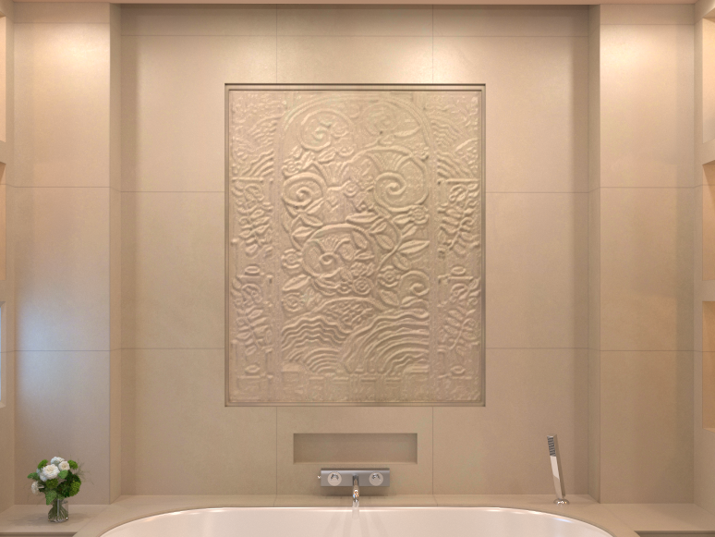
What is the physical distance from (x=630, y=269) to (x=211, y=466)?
6.10ft

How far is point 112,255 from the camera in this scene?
10.6 feet

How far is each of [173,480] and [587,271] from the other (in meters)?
1.90

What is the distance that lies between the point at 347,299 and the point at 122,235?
0.96m

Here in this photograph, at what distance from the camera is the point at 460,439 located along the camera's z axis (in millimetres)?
3339

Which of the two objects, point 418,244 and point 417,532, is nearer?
point 417,532

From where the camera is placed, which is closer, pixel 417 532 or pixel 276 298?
pixel 417 532

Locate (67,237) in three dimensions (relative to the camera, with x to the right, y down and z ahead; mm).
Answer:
(-1131, -118, 3204)

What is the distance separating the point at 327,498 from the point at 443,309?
903 millimetres

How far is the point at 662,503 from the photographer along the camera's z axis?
10.5 ft

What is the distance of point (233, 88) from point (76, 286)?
1.02m

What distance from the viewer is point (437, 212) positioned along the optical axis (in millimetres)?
3400

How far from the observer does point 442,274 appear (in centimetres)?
339

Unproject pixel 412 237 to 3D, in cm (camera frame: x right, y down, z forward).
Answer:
(23, -13, 339)

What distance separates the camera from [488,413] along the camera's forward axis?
334 centimetres

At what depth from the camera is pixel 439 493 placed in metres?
3.33

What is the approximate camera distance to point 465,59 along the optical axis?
3397 millimetres

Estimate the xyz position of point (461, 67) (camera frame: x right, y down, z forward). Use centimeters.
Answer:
(43, -82, 340)

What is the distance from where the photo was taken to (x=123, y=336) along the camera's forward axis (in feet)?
11.0

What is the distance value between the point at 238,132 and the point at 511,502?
1855mm
